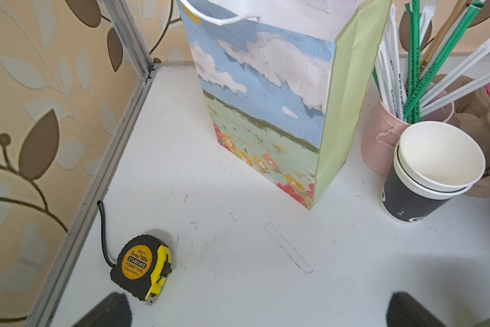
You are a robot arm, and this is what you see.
If the tape measure @ column 141, row 269 and the pink cup @ column 385, row 129 swapped places, which way would the tape measure @ column 141, row 269 have to move across the image, left or right? right
Scanning the image column by column from left to right, which do you reach first, the tape measure @ column 141, row 269 or the pink cup @ column 385, row 129? the tape measure
